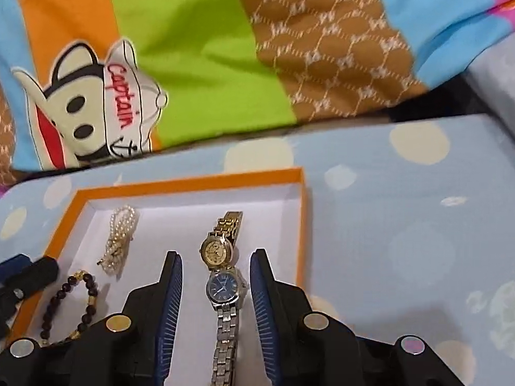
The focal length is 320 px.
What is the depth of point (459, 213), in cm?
16.9
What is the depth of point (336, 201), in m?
0.22
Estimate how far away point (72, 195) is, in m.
0.34
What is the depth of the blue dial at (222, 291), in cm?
21.0
